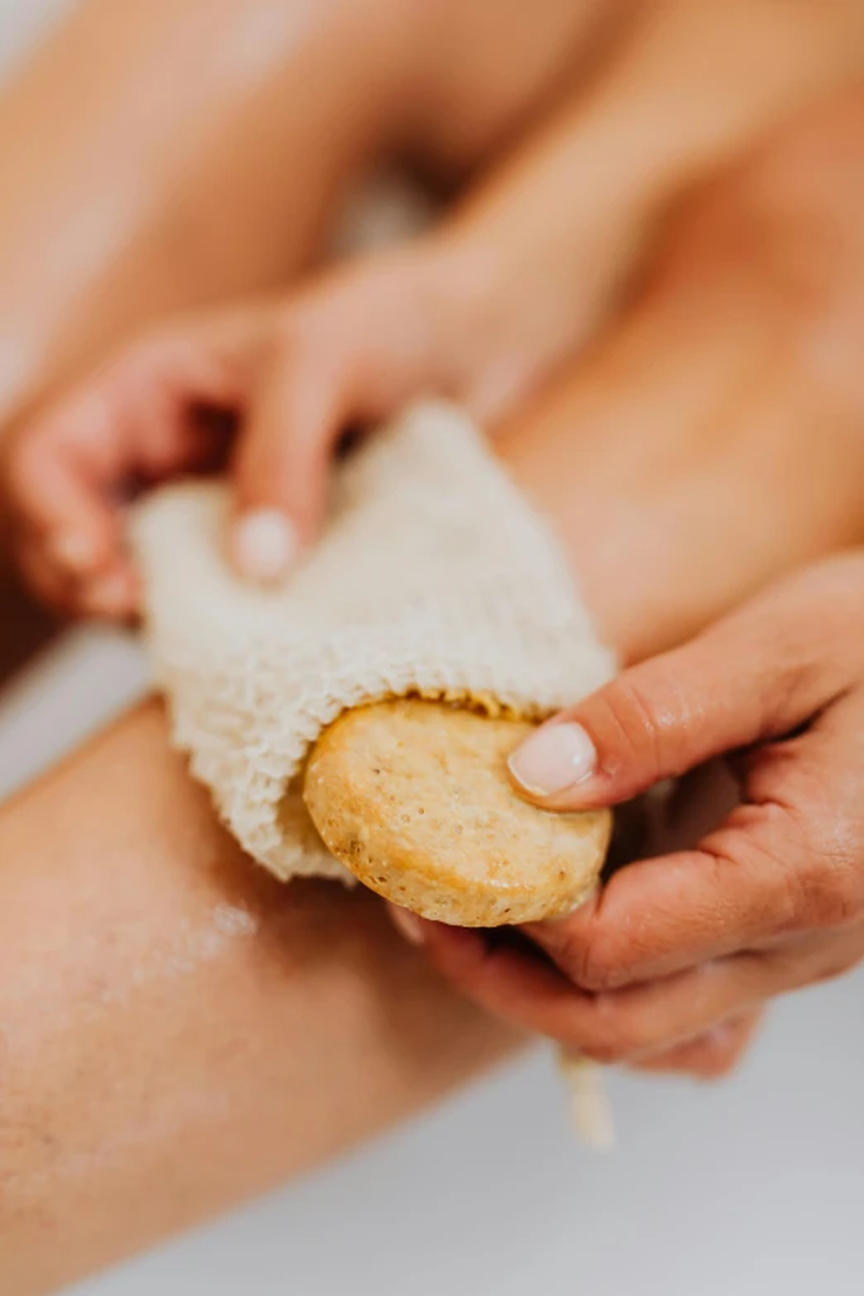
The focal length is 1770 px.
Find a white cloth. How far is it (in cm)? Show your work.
Pixel: (356, 619)
Opposite edges: (171, 709), (545, 530)
Span in the image = √((545 - 171)² + (709 - 530)²) = 415 px
Physical span ≈ 8.0 cm
Depth = focal length × physical span / span in the image = 1770 × 8.0 / 415 = 34.1 cm
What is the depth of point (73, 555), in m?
0.406
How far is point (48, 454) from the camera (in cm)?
42.1
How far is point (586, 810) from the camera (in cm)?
30.6
